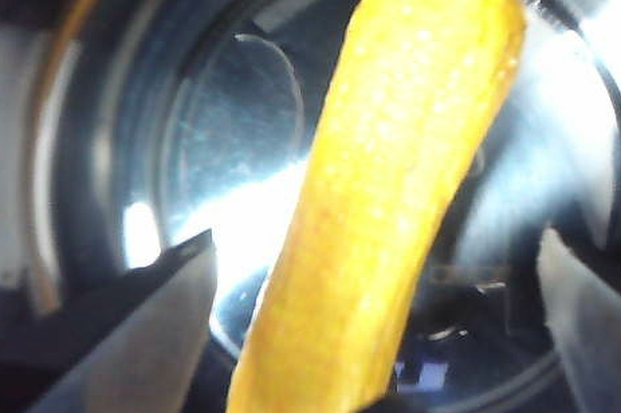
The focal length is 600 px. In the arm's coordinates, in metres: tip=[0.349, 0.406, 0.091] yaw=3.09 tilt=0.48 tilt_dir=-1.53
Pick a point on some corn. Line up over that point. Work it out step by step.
Corn: at (428, 61)
Going straight down, the gripper lands at: (380, 242)
Offset right in the picture ≈ 0.010 m
Offset up in the picture ≈ 0.038 m
Picture right, in the arm's axes = (cos(yaw), sin(yaw)) = (cos(3.09), sin(3.09)) = (-0.999, 0.052)
Picture up, in the arm's axes = (-sin(yaw), cos(yaw)) = (-0.052, -0.999)
Move = offset right * picture right + offset up * picture up = 0.010 * (-0.999, 0.052) + 0.038 * (-0.052, -0.999) = (-0.012, -0.037) m
Target = tip + move = (0.349, 0.406) + (-0.012, -0.037) = (0.337, 0.369) m
Length of the move = sqrt((-0.012)^2 + (-0.037)^2) = 0.039 m
Lined up before the move (within 0.02 m)? 0.039 >= 0.02, so no
